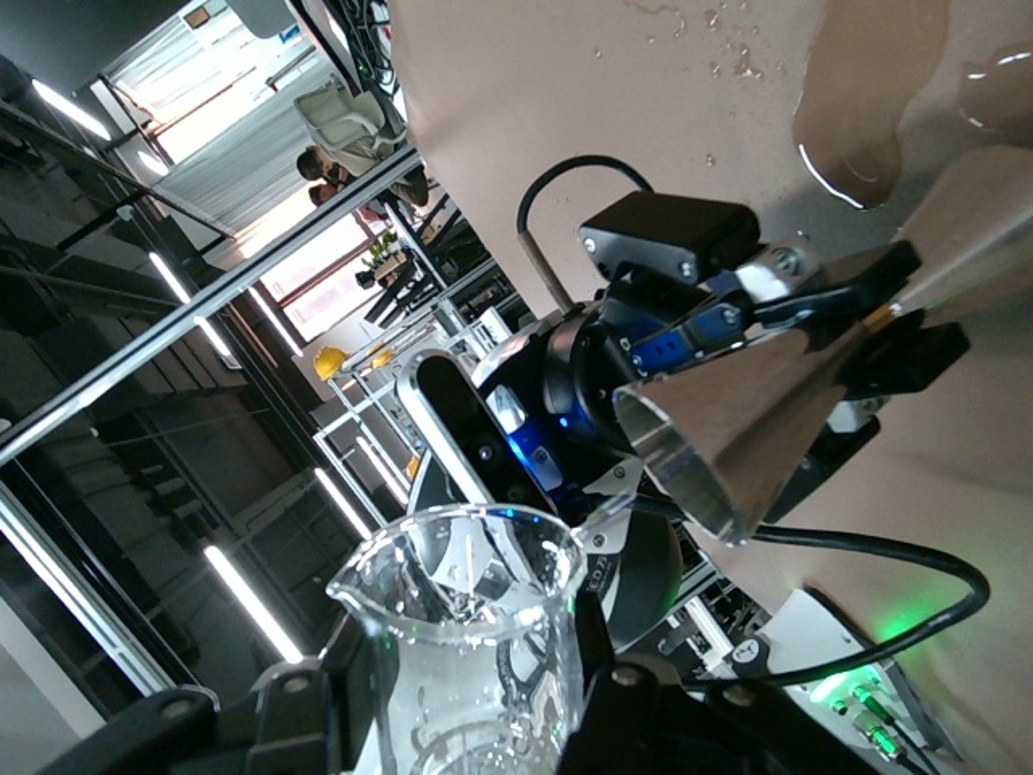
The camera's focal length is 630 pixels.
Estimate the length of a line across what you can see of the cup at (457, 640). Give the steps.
Real span ≈ 4.3 cm
Endpoints: (370, 640), (575, 640)
Span in pixels = 575 − 370 = 205 px
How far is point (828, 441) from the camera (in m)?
0.246
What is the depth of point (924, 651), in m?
0.608
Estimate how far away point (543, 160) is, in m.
0.676
